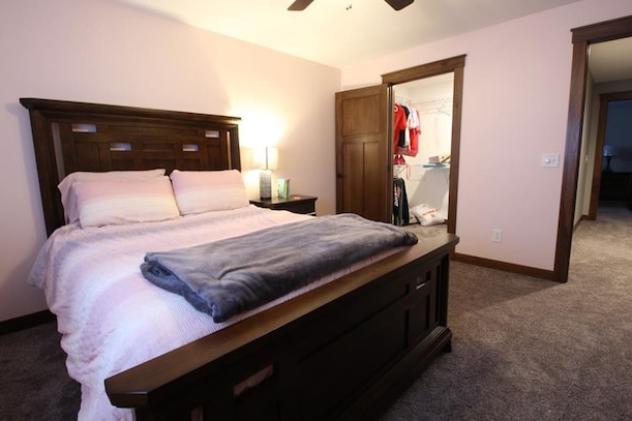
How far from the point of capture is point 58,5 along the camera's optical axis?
213 cm

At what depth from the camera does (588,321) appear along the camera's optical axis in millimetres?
2111

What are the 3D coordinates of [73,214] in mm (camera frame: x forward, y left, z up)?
(2072, 1631, -28)

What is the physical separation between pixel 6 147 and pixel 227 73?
5.99 feet

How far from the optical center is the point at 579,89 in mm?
2561

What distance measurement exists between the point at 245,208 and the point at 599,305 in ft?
9.18

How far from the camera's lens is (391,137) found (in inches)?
151

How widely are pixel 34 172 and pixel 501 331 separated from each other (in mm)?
3300

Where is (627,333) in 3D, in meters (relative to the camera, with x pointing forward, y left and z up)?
(1.95, -1.92, -0.76)

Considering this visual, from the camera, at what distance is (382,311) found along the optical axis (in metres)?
1.34

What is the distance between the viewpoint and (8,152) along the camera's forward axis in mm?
2030

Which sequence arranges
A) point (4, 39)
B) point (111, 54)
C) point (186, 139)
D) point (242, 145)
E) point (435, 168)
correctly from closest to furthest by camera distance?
point (4, 39)
point (111, 54)
point (186, 139)
point (242, 145)
point (435, 168)

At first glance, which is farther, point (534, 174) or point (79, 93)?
point (534, 174)

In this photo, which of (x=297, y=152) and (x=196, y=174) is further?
(x=297, y=152)

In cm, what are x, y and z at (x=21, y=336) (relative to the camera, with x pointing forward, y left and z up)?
(206, 198, -85)

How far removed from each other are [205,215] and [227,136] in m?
1.08

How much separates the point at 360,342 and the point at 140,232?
144cm

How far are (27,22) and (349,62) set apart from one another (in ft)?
10.2

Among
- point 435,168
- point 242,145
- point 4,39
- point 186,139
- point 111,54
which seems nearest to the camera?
point 4,39

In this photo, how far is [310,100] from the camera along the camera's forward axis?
3.90 metres

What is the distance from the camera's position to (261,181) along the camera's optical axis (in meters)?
3.35

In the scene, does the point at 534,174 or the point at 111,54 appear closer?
the point at 111,54

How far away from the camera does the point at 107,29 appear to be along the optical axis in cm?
234
